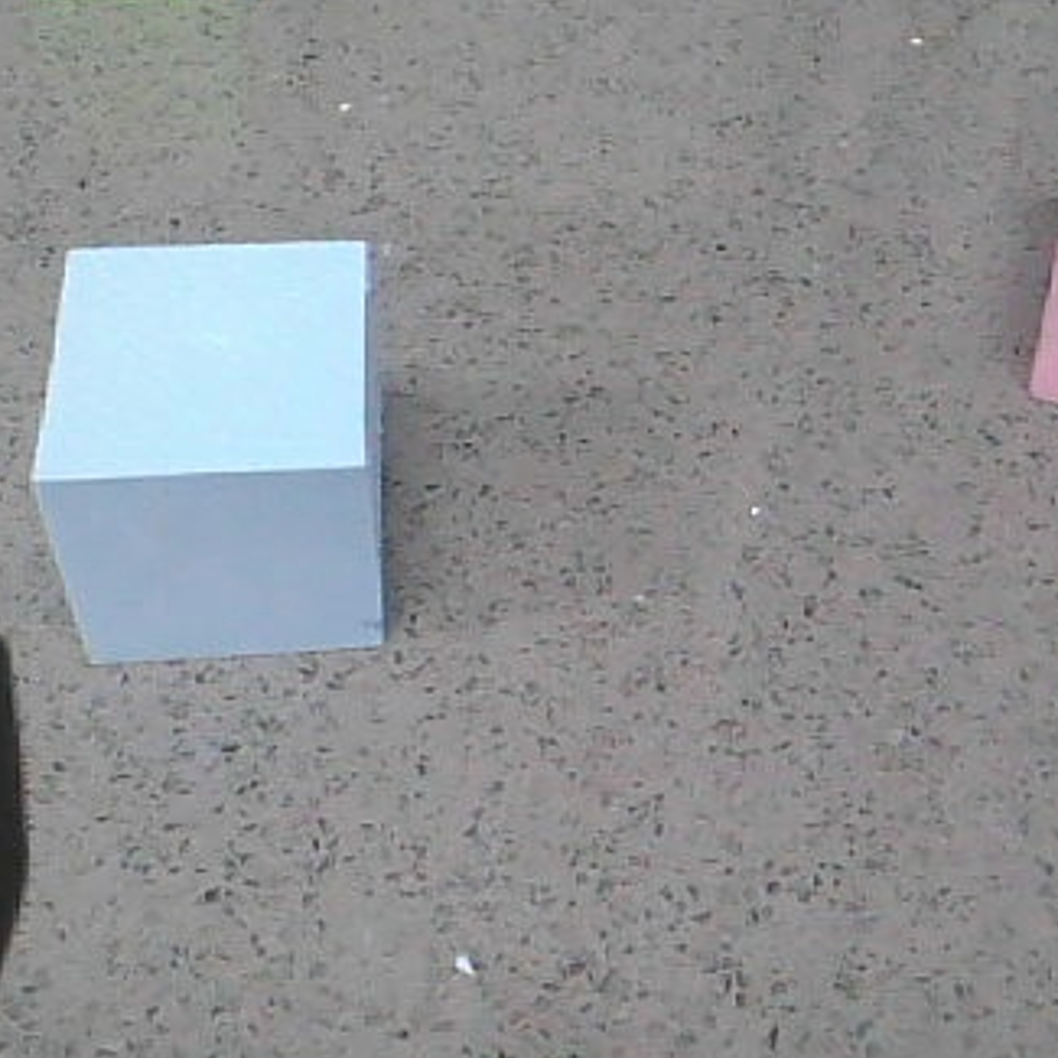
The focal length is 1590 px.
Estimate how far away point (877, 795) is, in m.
0.316
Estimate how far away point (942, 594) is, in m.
0.349
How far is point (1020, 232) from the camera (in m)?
0.432
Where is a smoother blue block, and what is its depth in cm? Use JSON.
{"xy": [213, 408], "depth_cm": 29.8}
